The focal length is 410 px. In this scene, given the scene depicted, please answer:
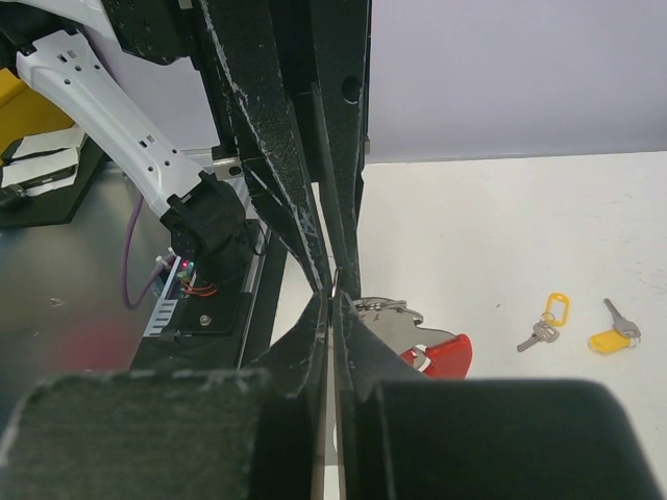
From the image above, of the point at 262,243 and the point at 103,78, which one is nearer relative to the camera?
the point at 103,78

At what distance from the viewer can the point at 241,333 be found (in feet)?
1.615

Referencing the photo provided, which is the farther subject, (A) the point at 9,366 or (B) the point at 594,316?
(A) the point at 9,366

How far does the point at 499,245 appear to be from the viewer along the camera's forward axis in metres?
0.547

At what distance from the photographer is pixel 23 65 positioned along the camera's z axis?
371 mm

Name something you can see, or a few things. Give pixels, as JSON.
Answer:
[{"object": "red clip", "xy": [446, 355]}]

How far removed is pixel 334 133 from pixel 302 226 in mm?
36

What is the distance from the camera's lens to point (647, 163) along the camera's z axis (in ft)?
2.040

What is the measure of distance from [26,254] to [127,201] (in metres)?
0.172

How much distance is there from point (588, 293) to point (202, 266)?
0.472 metres

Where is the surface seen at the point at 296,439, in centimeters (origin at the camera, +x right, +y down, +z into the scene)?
(-0.5, 2.2, 4.9)

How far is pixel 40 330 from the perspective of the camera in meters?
0.535

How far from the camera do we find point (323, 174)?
0.156 m

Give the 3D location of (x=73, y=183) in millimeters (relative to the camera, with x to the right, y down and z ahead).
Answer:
(-473, -130, 729)

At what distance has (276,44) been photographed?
14.1 centimetres

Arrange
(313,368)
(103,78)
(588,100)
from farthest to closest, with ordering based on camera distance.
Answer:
1. (588,100)
2. (103,78)
3. (313,368)

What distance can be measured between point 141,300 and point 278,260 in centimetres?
19.4

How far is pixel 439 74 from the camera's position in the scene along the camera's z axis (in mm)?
644
